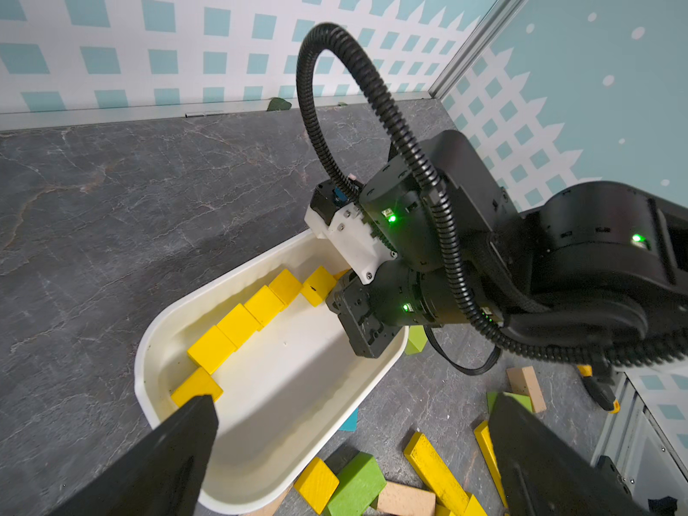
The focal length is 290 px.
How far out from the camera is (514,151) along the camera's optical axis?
0.635 metres

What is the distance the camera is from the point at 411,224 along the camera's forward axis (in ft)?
0.559

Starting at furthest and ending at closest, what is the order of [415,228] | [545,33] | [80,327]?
[545,33]
[80,327]
[415,228]

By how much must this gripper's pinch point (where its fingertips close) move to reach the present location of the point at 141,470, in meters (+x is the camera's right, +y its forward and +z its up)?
(-0.047, -0.030, 0.004)

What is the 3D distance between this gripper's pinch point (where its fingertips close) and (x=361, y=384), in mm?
211

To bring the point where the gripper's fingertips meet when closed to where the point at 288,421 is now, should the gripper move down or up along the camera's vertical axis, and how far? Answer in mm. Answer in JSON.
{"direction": "down", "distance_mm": 107}

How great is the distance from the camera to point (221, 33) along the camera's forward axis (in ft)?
1.148

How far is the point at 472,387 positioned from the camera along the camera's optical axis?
418 mm

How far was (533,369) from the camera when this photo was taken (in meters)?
0.449

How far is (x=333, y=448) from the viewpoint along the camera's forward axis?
0.311 metres

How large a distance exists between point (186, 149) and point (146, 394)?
26.7cm

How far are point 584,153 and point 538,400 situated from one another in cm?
44.1

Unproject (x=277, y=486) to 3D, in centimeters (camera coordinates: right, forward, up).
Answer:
(-5.1, 22.5, -16.3)

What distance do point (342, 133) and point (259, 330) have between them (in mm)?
341

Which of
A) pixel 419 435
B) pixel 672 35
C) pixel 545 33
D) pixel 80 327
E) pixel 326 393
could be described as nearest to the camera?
pixel 80 327

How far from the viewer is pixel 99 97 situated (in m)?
0.342

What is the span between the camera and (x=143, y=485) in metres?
0.067

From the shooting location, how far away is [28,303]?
249 mm

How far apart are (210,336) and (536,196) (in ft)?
2.263

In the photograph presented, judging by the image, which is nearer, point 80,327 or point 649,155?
point 80,327

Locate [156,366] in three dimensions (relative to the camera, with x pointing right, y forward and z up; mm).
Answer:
(-159, 250, -86)

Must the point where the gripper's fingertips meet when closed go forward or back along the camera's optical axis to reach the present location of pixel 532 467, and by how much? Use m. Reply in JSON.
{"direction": "back", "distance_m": 0.021}

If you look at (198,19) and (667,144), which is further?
(667,144)

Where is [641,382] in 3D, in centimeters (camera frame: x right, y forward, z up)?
(62.2, 59.4, -24.4)

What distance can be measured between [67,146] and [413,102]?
58.6 centimetres

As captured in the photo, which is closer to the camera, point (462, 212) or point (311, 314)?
point (462, 212)

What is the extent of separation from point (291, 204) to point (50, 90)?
0.276 meters
